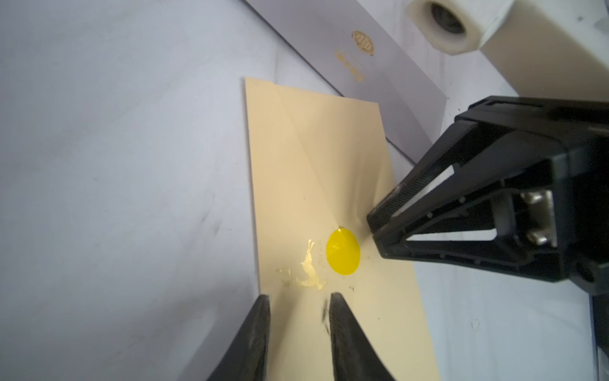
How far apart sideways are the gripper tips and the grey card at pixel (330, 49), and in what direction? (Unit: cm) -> 2.3 centimeters right.
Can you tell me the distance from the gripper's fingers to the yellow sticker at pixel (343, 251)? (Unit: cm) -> ~4.6 centimeters.
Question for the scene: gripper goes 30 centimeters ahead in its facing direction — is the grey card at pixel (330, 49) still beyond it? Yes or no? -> No.
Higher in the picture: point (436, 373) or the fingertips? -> The fingertips.
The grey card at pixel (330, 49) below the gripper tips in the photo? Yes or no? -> No.
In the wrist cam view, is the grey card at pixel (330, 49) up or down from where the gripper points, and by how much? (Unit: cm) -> 10.2 centimeters up.
